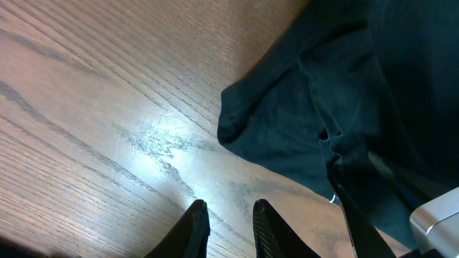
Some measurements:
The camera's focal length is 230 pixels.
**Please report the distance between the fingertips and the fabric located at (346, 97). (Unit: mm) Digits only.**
159

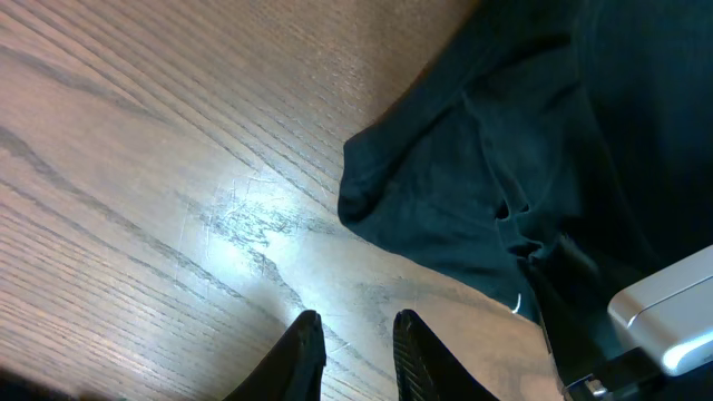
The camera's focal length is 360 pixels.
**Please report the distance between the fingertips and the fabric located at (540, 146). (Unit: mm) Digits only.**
169

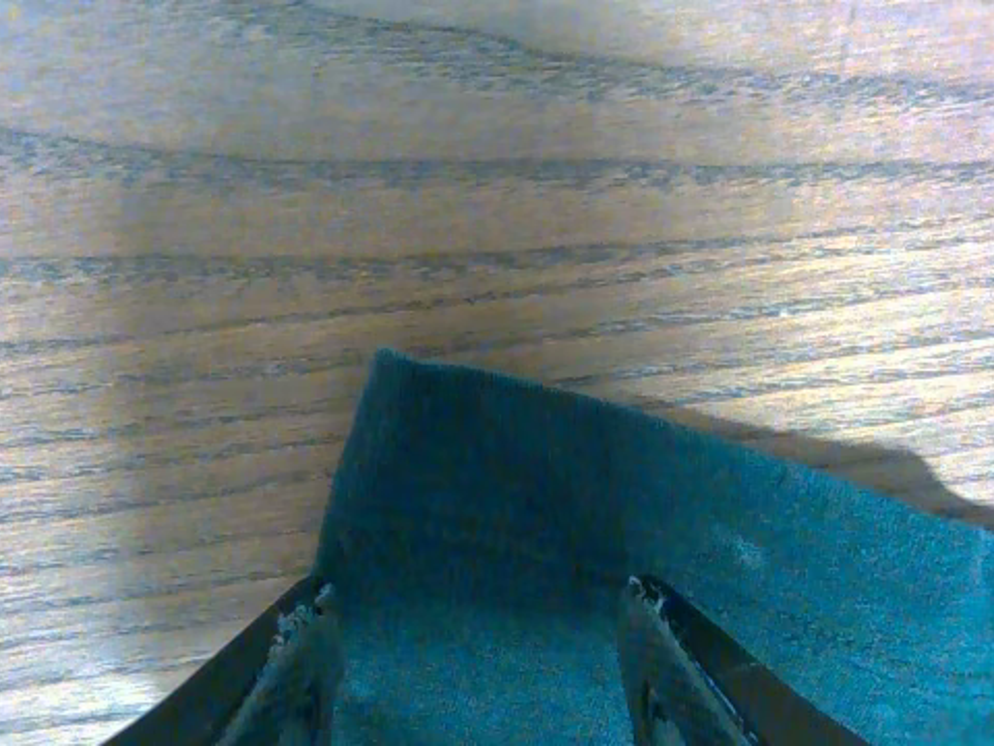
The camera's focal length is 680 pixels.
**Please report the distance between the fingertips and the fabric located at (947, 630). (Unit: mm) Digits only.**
76

